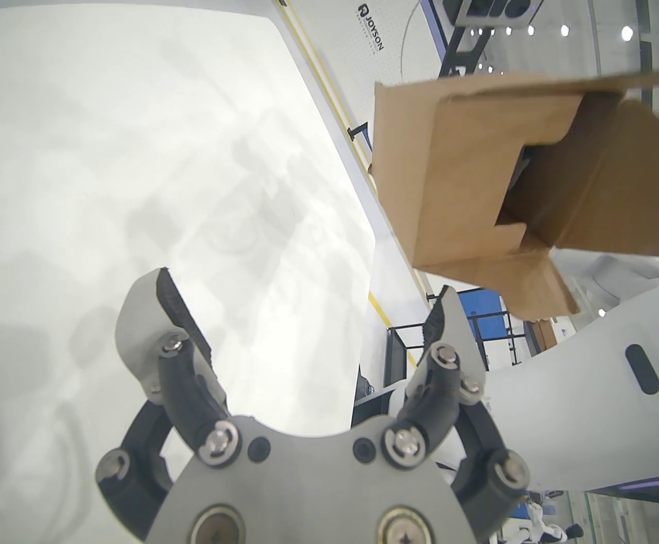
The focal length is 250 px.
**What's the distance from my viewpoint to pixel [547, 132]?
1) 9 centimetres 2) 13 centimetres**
1

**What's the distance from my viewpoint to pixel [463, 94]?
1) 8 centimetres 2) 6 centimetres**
1

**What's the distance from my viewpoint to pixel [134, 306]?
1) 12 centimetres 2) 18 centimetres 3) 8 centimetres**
3

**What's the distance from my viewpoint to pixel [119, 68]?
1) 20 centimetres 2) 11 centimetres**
1

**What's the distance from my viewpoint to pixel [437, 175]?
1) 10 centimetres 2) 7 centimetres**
1

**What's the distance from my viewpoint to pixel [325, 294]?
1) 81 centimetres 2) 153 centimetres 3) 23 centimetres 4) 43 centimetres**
4

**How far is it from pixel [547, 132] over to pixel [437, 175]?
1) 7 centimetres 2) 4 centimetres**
2

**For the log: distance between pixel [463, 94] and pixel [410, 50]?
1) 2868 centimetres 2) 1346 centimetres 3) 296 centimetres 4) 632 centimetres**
3

